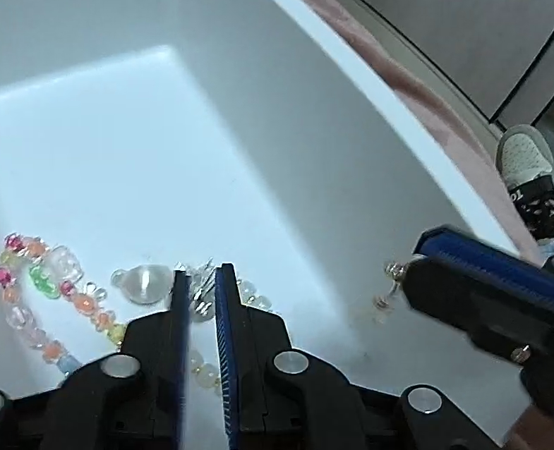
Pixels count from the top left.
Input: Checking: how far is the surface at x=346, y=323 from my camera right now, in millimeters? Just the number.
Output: 215
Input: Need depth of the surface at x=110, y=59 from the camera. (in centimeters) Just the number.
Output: 24.8
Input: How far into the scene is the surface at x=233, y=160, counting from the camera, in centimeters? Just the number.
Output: 24.8
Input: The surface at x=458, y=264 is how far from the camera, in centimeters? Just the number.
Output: 10.7
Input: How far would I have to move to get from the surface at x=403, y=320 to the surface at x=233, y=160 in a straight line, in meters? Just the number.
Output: 0.131
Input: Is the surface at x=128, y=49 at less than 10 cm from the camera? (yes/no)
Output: No.
